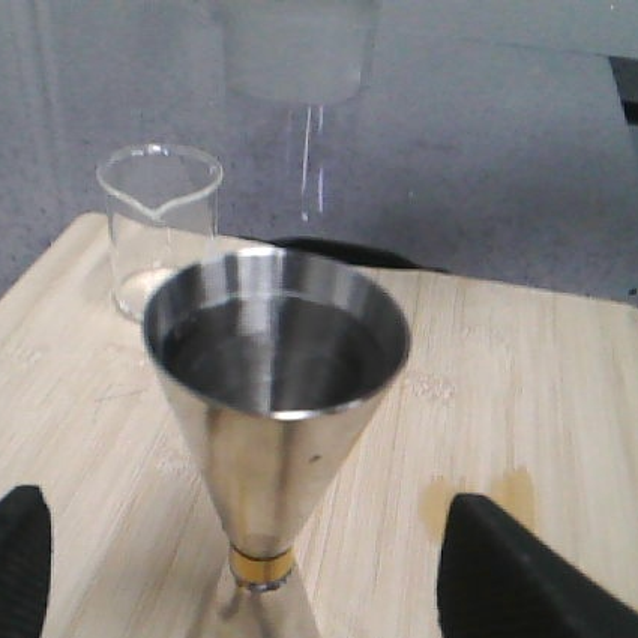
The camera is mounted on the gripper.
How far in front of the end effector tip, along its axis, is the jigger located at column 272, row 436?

8 mm along the approach axis.

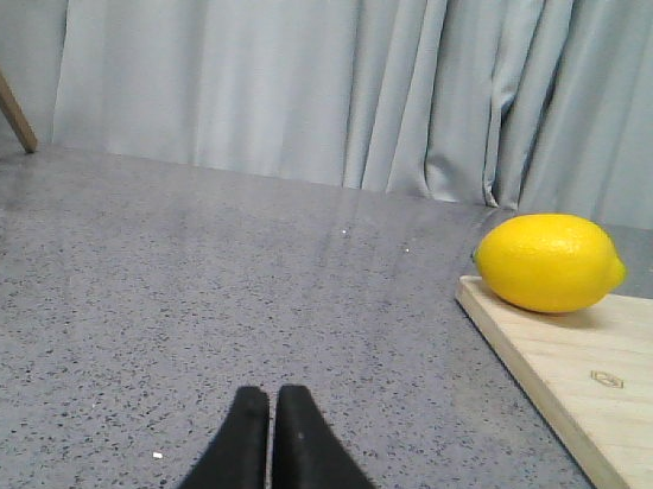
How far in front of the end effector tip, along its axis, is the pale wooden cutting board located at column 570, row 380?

173 mm along the approach axis.

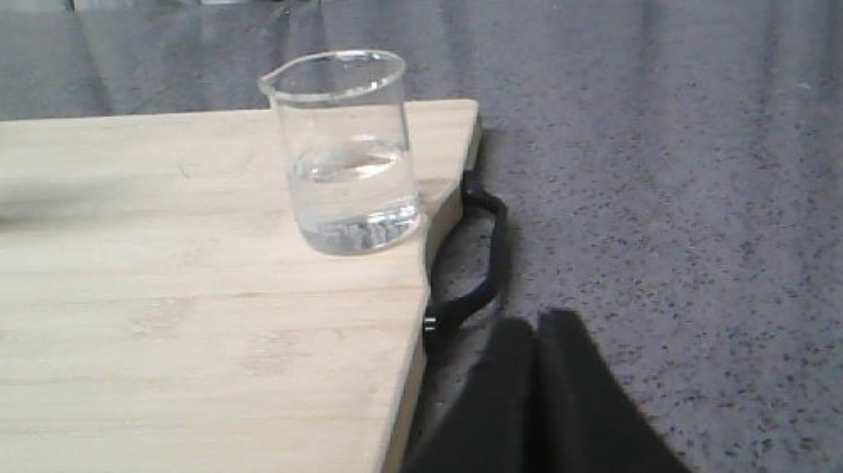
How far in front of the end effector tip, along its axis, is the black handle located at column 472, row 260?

183 mm along the approach axis.

